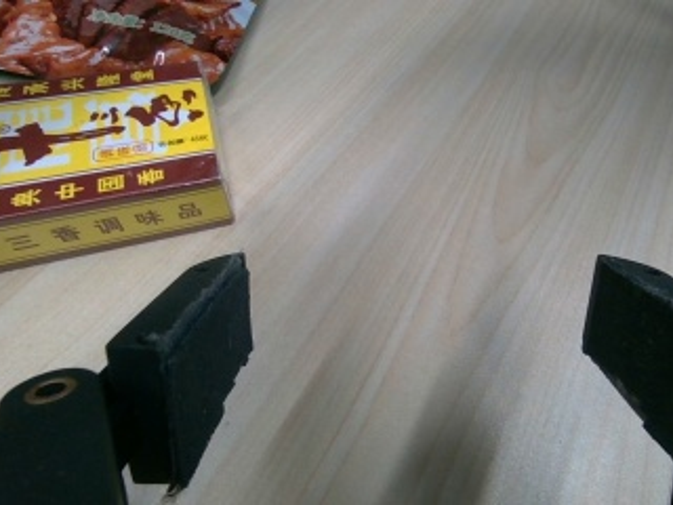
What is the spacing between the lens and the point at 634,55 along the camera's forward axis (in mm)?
215

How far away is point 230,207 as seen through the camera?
0.155 meters

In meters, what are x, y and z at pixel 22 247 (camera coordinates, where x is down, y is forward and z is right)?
(-0.002, 0.143, -0.092)

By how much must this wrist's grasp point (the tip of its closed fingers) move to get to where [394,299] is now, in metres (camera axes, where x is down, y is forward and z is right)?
(0.008, 0.033, -0.002)

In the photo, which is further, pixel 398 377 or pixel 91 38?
pixel 91 38

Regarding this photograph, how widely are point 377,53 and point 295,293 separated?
128mm

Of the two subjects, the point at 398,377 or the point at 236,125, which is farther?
the point at 236,125

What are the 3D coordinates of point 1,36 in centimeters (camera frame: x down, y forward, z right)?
(-8.9, 20.1, -13.7)

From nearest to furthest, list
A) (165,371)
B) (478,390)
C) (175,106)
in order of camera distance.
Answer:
1. (165,371)
2. (478,390)
3. (175,106)

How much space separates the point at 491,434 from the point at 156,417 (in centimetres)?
9.3

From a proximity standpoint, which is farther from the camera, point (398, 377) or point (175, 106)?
point (175, 106)

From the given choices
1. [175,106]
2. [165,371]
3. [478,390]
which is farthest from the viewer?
[175,106]

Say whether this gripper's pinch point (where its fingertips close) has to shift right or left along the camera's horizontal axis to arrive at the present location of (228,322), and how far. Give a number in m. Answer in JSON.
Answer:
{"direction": "left", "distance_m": 0.039}

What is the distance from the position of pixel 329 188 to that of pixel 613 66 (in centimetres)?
15.8

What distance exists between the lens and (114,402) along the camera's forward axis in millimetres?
66

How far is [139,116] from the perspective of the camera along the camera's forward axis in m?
0.153

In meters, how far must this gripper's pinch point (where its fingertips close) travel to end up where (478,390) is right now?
0.043

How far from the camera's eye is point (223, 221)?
0.516 ft

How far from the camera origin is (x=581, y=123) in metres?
0.188

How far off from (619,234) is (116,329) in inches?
6.75

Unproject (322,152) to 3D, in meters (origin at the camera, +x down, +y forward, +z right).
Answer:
(-0.039, 0.178, -0.005)

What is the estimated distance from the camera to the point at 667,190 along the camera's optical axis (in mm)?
169

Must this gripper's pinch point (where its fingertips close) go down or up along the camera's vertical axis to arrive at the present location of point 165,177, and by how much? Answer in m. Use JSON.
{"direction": "up", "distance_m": 0.030}

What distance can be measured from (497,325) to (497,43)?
0.494 ft

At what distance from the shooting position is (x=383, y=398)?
129 mm

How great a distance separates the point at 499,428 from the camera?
0.124 m
